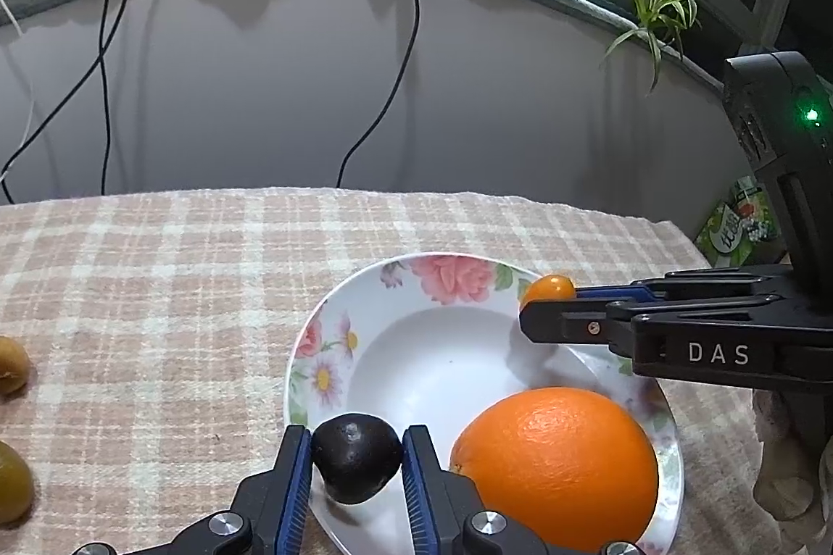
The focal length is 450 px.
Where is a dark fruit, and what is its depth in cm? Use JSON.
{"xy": [355, 449], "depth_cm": 11.4}
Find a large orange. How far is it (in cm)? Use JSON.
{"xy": [565, 462], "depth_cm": 11.4}
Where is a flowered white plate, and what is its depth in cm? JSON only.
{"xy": [420, 337], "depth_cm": 20.7}
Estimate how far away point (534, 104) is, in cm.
44.3
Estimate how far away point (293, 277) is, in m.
0.240
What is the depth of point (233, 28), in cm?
32.4
